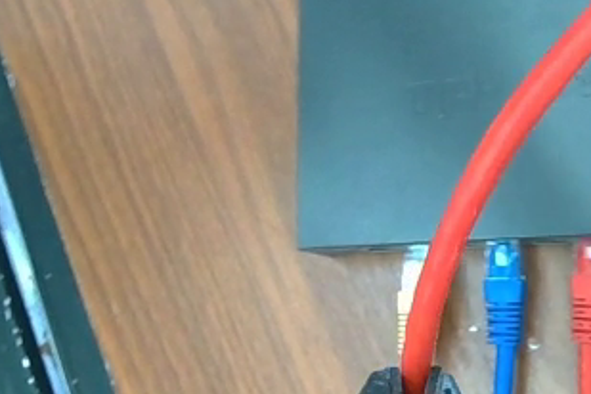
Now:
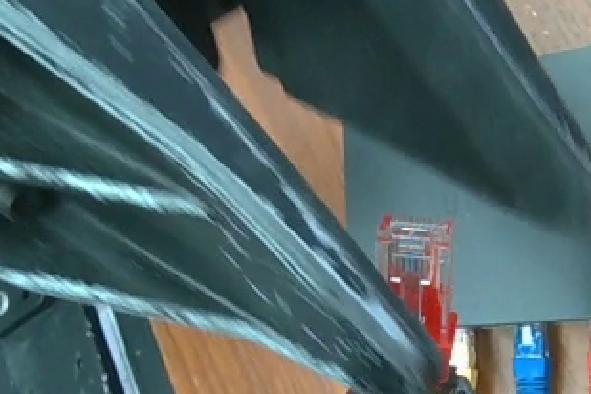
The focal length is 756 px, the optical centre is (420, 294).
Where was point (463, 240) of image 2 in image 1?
[434, 143]
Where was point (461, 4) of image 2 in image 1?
moved
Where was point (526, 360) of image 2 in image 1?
[500, 283]
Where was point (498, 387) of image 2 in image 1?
[463, 316]
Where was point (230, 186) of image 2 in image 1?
moved
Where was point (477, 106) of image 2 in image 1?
moved
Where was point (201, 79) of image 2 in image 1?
moved
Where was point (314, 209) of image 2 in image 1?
moved
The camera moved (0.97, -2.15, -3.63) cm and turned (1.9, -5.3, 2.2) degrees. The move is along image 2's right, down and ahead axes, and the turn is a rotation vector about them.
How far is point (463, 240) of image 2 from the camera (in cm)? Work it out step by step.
Same point in image 1: (434, 143)
Lens distortion: small
Without the rotation = (434, 143) rotated by (-1.9, 5.3, -2.2) degrees = (499, 166)
Shift in y = 166 - 240 = -74 px
Pixels from centre = 166 - 294 = -128 px
Depth = (focal length · move down - pixels from centre · move ahead) / shift = (756 · (-2.15) - (-128) · (-3.63)) / (-74) = (-1625.4 - 464.64) / (-74) = -2090.04 / (-74) = 28.2 cm
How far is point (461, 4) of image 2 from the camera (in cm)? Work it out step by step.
Same point in image 1: it moved, so can't triangulate
Estimated depth ≈ 10.5 cm
